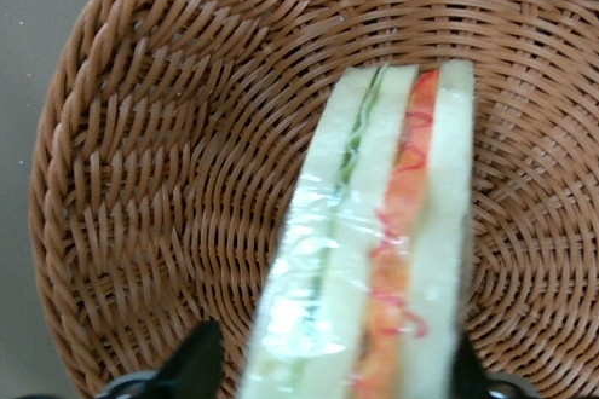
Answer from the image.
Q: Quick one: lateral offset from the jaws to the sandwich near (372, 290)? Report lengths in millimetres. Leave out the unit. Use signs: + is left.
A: -13
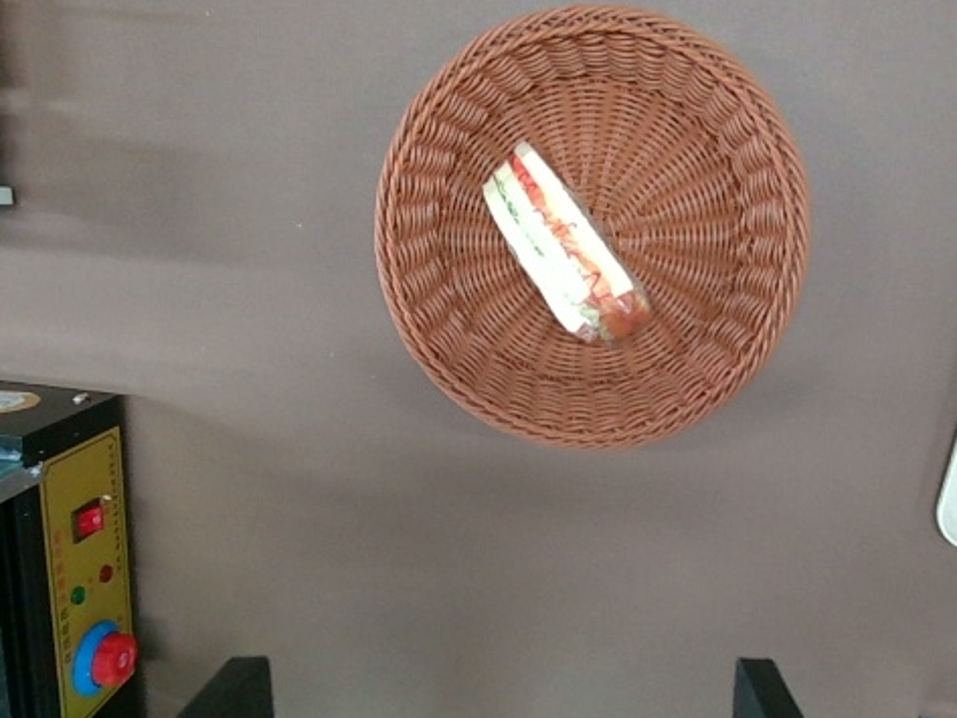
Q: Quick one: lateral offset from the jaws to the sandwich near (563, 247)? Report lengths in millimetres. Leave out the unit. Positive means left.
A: -11
